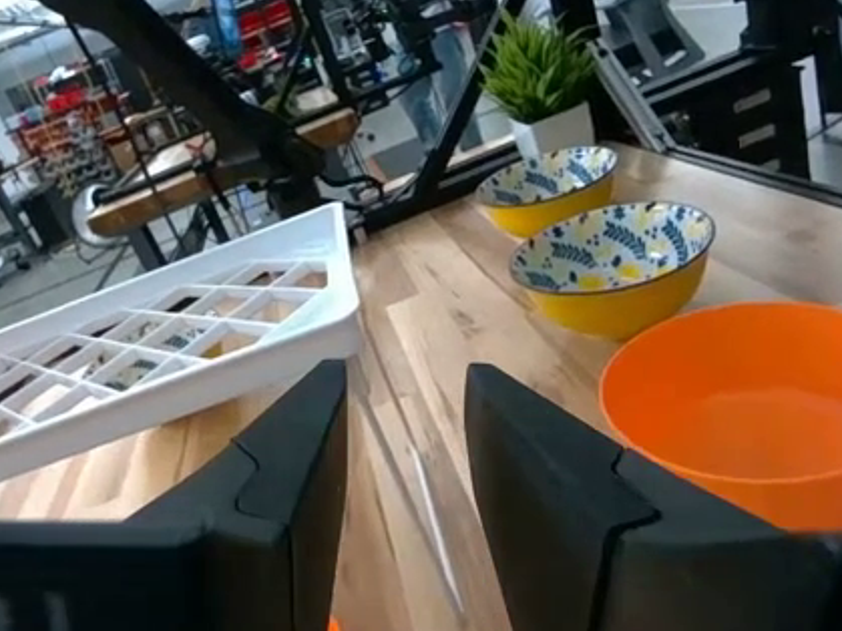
How far are the fingers' ends from the bowl at x=609, y=268?
(A) 15.2 inches
(B) 8.0 inches
Answer: A
